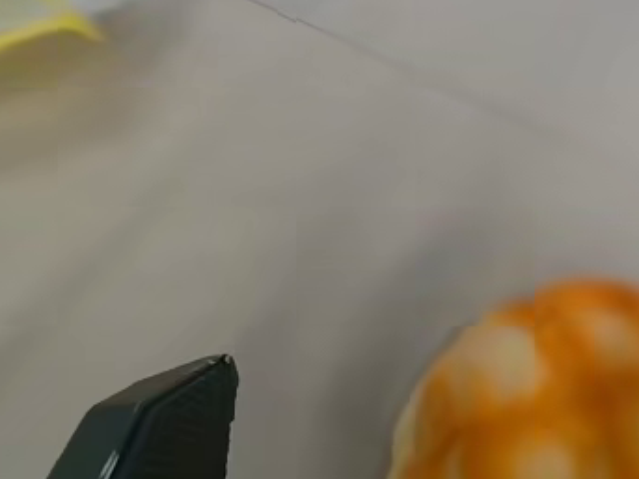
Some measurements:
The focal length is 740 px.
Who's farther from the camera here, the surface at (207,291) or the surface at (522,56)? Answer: the surface at (522,56)
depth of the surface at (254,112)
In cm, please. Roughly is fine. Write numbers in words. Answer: twenty-one centimetres
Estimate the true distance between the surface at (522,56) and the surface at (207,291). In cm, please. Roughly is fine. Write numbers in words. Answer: thirteen centimetres
